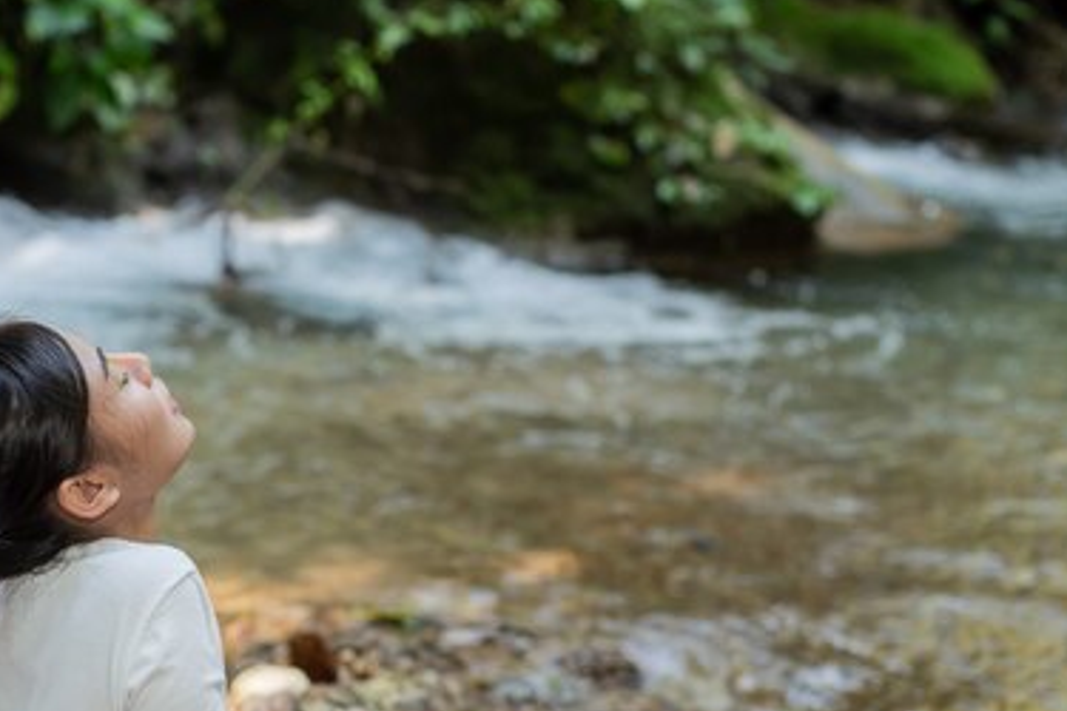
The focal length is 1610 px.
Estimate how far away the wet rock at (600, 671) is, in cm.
377.4
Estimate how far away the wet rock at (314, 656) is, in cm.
351.2
